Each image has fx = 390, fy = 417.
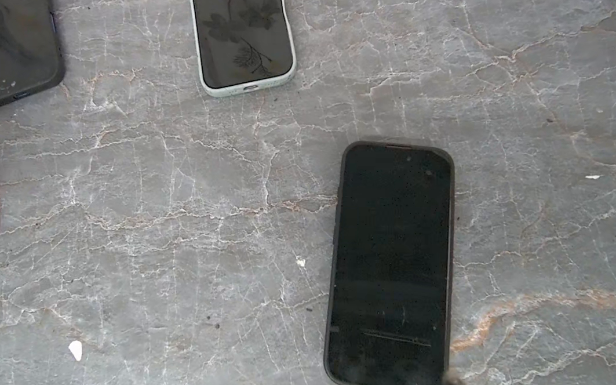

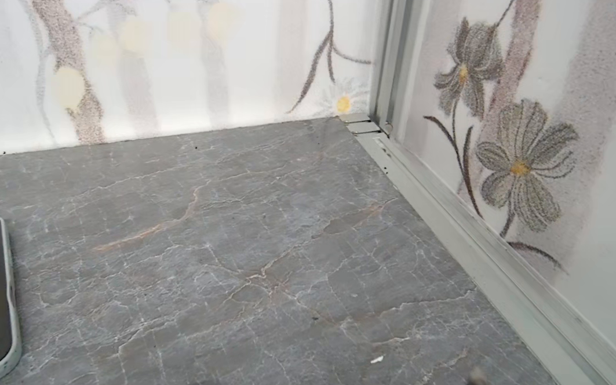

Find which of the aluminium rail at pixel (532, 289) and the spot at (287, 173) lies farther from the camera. The more distant is the spot at (287, 173).
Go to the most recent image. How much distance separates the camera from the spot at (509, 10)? The spot at (509, 10) sits about 36.1 cm away.
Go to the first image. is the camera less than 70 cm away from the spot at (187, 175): yes
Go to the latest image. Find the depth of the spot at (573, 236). I'd estimate 33.4 cm.
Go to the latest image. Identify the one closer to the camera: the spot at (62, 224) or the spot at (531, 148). Closer: the spot at (62, 224)
